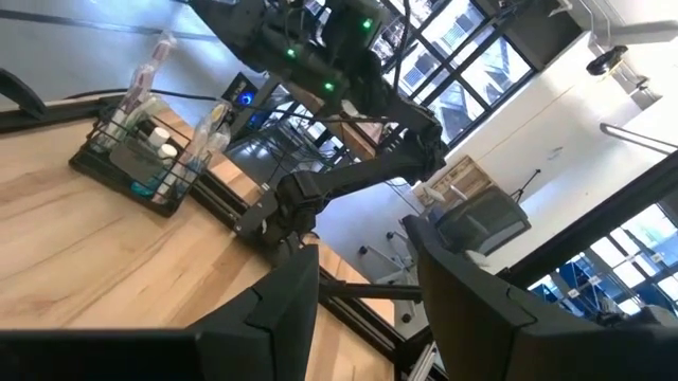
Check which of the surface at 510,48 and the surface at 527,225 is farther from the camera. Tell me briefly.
That's the surface at 510,48.
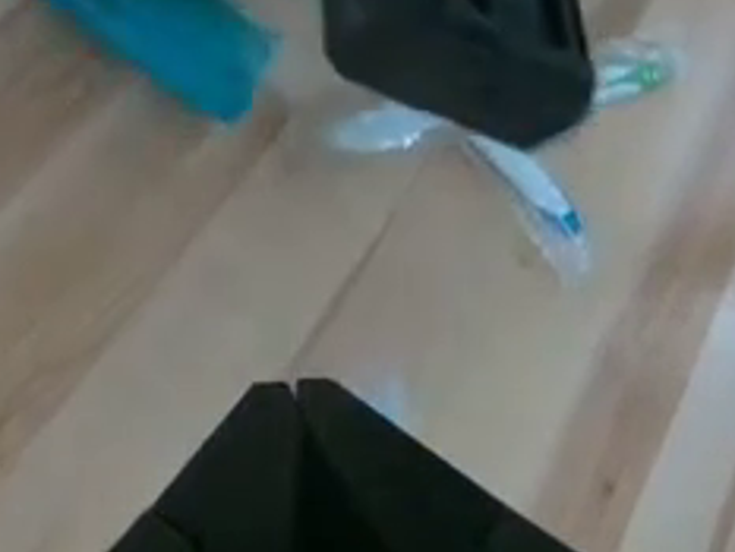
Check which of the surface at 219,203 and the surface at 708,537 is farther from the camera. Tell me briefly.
That's the surface at 708,537.
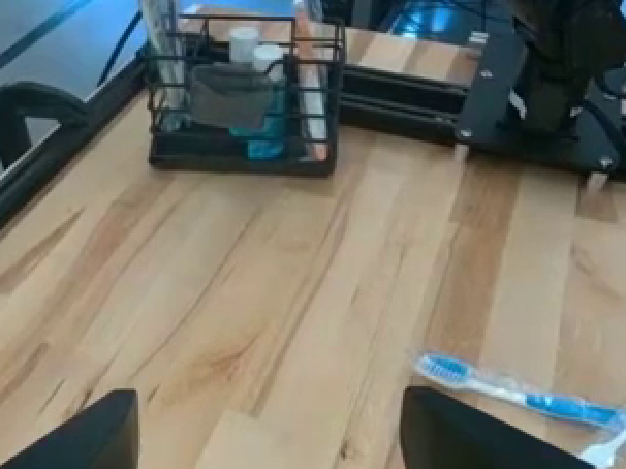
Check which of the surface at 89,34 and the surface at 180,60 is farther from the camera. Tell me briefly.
That's the surface at 89,34.
